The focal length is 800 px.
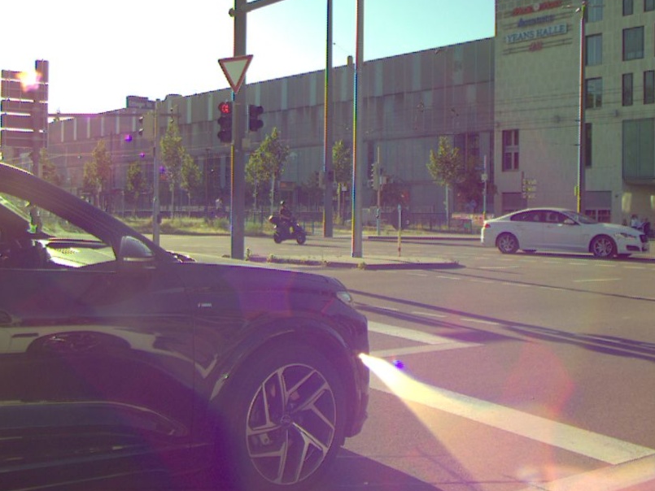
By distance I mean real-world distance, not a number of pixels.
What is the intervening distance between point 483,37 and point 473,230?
53.9 m

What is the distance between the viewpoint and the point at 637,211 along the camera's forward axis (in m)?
71.7

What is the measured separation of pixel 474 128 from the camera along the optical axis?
78.1m

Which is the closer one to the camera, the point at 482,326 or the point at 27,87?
the point at 482,326

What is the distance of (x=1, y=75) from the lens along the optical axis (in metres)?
30.6

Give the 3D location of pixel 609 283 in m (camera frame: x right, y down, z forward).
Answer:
(4.84, 0.61, 15.13)

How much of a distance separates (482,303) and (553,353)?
10.8ft

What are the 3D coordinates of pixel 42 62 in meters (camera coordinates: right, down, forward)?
(-11.81, -7.30, 31.55)

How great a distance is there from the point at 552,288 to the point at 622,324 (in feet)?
11.6

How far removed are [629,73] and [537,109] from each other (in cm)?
808

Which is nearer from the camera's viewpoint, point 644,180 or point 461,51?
point 644,180

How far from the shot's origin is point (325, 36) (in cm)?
4068

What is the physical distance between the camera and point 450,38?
7995 centimetres

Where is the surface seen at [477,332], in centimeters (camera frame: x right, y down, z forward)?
(156, 89, 907)

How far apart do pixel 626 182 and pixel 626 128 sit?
14.6ft

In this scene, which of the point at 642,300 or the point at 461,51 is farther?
the point at 461,51

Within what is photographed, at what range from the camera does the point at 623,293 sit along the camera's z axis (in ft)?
44.3

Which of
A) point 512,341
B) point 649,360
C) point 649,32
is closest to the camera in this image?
point 649,360

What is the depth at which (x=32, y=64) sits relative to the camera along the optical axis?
103 ft

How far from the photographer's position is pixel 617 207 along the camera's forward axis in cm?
6941

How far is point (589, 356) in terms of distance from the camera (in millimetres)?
8056

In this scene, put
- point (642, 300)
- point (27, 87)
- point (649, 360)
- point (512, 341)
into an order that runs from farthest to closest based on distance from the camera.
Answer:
point (27, 87) > point (642, 300) > point (512, 341) > point (649, 360)

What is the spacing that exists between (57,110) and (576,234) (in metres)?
20.2
